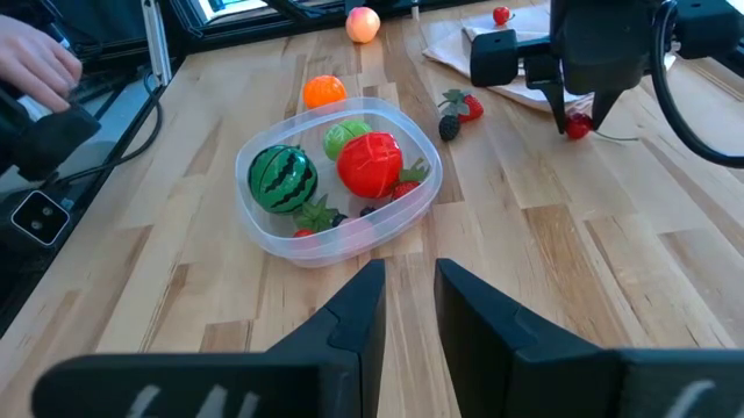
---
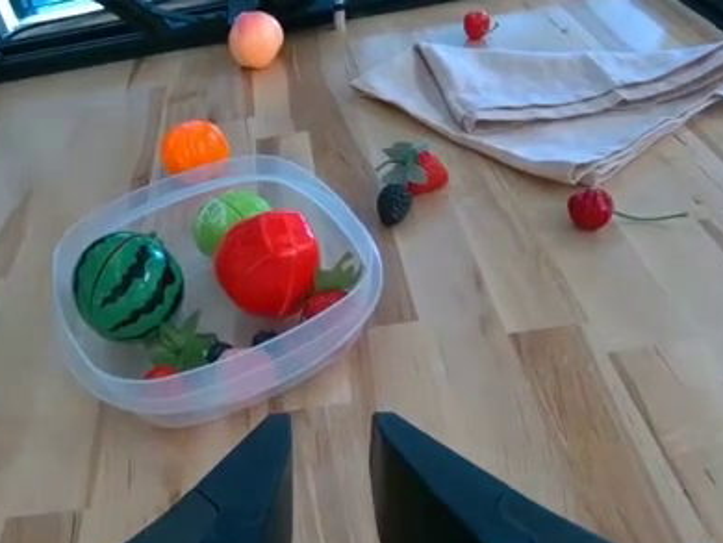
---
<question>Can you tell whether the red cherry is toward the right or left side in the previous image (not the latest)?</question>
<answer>Right</answer>
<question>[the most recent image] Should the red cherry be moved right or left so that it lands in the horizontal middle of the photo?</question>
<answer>Left</answer>
